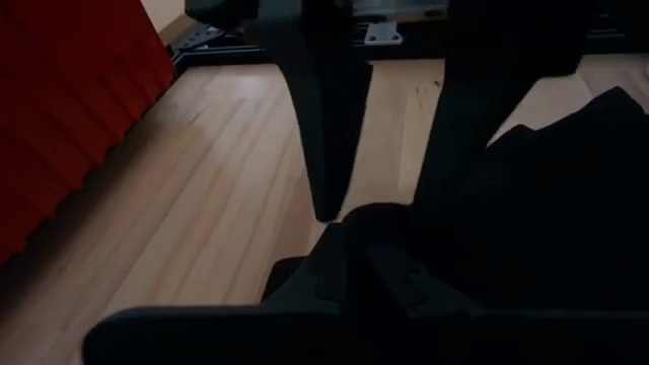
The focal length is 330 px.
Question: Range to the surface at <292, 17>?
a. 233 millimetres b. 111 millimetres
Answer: b

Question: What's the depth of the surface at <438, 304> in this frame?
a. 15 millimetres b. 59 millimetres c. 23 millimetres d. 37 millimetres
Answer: b

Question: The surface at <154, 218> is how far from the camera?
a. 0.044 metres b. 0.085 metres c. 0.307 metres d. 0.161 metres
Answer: c

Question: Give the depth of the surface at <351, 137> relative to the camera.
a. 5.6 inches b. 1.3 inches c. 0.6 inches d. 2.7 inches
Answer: a

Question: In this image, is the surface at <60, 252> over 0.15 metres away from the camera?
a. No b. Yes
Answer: b

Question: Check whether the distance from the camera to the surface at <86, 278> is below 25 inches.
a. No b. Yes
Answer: b

